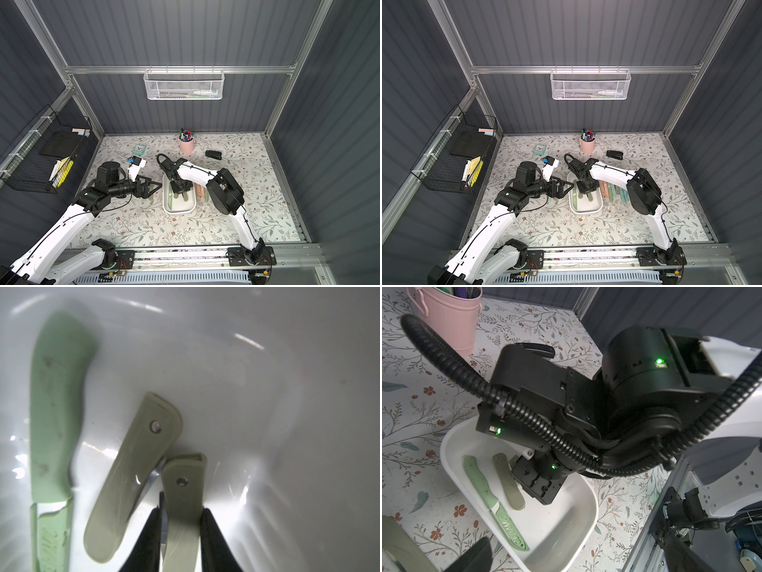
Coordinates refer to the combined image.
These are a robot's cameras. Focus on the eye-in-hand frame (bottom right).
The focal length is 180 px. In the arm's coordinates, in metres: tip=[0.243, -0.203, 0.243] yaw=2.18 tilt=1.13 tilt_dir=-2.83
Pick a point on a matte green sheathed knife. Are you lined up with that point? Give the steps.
Matte green sheathed knife: pixel (489, 495)
Where the gripper would land if it went straight down: (493, 558)
Gap right in the image ≈ -0.027 m
Gap up in the image ≈ 0.081 m
Image right, in the arm's axes = (cos(yaw), sin(yaw)) = (cos(2.18), sin(2.18)) = (-0.572, 0.820)
Image up, in the arm's axes = (-sin(yaw), cos(yaw)) = (-0.820, -0.572)
Move = gap right × image right + gap up × image up = -0.027 × (-0.572, 0.820) + 0.081 × (-0.820, -0.572) = (-0.051, -0.068) m
New position = tip + move = (0.243, -0.203) + (-0.051, -0.068) = (0.192, -0.271) m
Distance to move = √((-0.051)² + (-0.068)²) = 0.085 m
Lined up (within 0.02 m)? 0.085 ≥ 0.02, so no
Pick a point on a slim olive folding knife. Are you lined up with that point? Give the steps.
Slim olive folding knife: pixel (508, 483)
Where the gripper would land if it went straight down: (493, 558)
Gap right in the image ≈ -0.001 m
Gap up in the image ≈ 0.105 m
Image right, in the arm's axes = (cos(yaw), sin(yaw)) = (cos(2.18), sin(2.18)) = (-0.572, 0.820)
Image up, in the arm's axes = (-sin(yaw), cos(yaw)) = (-0.820, -0.572)
Move = gap right × image right + gap up × image up = -0.001 × (-0.572, 0.820) + 0.105 × (-0.820, -0.572) = (-0.086, -0.061) m
New position = tip + move = (0.243, -0.203) + (-0.086, -0.061) = (0.157, -0.264) m
Distance to move = √((-0.086)² + (-0.061)²) = 0.105 m
Lined up (within 0.02 m)? 0.105 ≥ 0.02, so no
